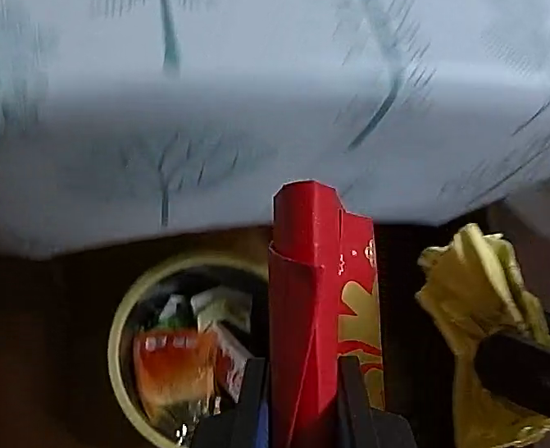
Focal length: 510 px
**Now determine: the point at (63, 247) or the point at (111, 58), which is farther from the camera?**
point at (63, 247)

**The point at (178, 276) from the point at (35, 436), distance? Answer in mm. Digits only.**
359

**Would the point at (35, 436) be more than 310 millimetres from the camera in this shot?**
yes

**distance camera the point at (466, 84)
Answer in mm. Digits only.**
195

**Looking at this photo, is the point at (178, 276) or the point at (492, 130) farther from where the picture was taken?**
point at (178, 276)

